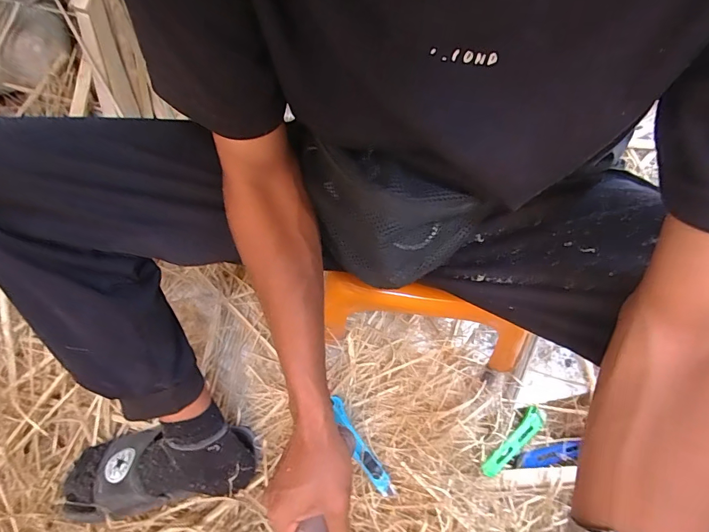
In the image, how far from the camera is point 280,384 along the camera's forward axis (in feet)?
2.163

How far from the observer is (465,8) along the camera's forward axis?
0.224 m

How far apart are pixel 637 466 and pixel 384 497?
1.363 feet

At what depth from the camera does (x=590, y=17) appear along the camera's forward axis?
7.91 inches

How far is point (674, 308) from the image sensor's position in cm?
21.3

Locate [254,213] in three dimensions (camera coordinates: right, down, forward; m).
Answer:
(-0.087, -0.046, 0.360)

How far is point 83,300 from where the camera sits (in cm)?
41.2

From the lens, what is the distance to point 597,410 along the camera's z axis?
0.789 ft

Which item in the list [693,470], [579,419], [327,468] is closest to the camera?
[693,470]

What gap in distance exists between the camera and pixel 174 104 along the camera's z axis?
0.340m

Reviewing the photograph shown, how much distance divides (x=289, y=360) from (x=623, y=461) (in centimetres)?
25.4

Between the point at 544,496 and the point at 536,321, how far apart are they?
37.3 cm

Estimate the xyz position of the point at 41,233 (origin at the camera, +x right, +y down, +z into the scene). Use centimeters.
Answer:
(-28.5, -2.9, 37.8)

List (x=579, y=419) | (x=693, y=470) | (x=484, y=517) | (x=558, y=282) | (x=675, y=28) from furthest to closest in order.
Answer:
(x=579, y=419)
(x=484, y=517)
(x=558, y=282)
(x=693, y=470)
(x=675, y=28)

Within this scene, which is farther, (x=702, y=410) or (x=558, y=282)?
(x=558, y=282)

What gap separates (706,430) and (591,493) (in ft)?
0.218

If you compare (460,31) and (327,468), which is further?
(327,468)

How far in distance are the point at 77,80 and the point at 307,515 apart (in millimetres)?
1006

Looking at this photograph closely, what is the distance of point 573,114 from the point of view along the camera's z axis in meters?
0.230

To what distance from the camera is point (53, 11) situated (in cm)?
97.8

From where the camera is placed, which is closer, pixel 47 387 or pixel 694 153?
pixel 694 153

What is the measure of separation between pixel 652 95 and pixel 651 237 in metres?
0.128

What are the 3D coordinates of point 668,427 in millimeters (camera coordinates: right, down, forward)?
(163, 84, 215)
